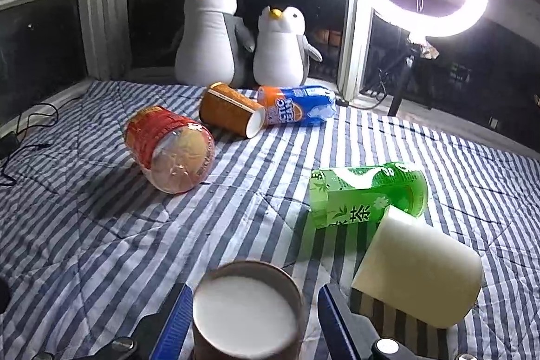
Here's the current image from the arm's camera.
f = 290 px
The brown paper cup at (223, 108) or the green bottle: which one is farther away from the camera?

the brown paper cup

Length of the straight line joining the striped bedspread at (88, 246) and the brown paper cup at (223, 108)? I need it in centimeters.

around 27.5 cm

